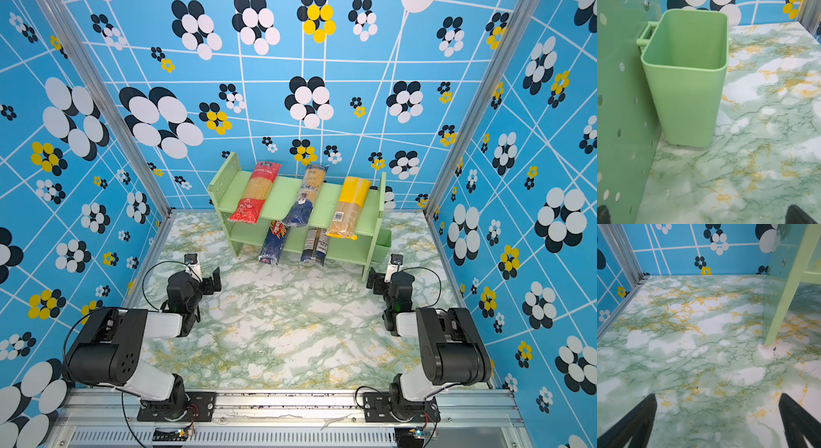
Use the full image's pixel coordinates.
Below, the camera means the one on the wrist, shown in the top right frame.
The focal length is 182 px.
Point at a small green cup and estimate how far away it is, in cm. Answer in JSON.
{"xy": [684, 79], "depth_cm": 13.0}
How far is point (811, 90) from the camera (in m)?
0.271
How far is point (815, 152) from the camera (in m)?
0.205
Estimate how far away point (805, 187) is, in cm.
18.0
